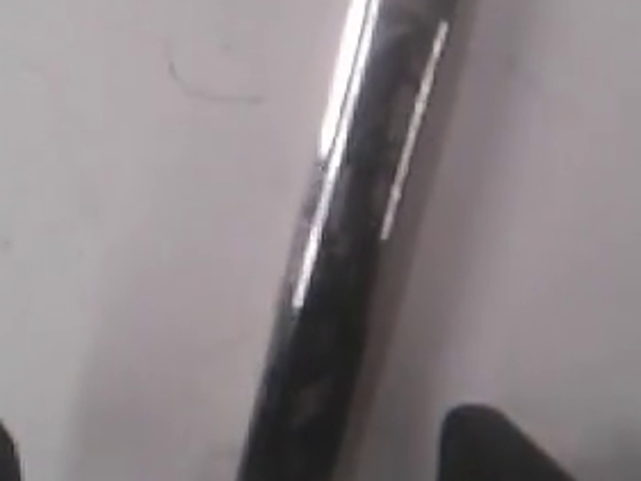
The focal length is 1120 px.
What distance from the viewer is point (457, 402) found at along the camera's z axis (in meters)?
0.132

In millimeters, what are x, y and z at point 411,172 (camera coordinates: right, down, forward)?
(10, -8, 129)

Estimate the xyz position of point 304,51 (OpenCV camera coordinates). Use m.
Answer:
(-0.002, -0.022, 0.130)

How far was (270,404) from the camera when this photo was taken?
0.130m

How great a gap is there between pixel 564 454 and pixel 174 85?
0.062m

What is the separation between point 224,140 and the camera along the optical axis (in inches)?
5.14

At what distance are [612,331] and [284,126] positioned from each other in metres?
0.044

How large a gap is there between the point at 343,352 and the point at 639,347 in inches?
1.31

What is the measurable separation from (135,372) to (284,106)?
36mm

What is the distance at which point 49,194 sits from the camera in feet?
0.430

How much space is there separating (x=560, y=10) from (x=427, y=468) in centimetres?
5.4

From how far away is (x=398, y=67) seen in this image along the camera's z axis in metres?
0.128

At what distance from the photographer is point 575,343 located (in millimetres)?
132

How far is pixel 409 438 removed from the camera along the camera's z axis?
13.2 centimetres

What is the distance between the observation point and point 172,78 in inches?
5.12

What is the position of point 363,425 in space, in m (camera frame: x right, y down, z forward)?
(0.005, 0.022, 0.132)

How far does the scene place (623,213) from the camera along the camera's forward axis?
131mm

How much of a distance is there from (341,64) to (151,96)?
0.073 ft
